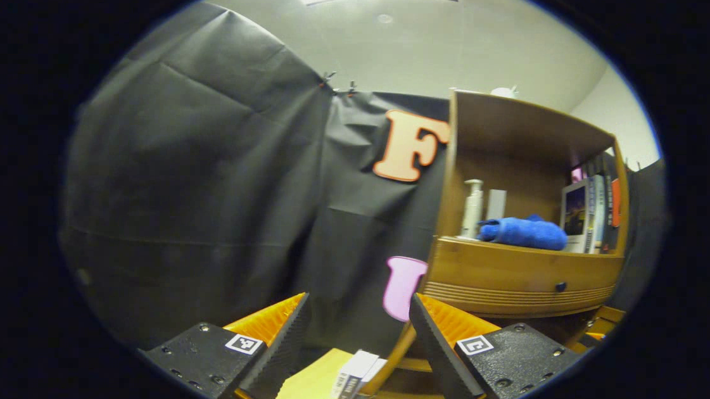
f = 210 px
So how far away from us is the surface at 222,307 in this picture? (in cm) Number only.
Answer: 35
So how far away from us is the surface at 429,285 in this picture? (in cm) Number only.
Answer: 28
So how far away from us is the surface at 244,208 in this picture? (in cm) Number only.
Answer: 42
So how far away from us is the surface at 404,206 in this picture? (in cm) Number only.
Answer: 66
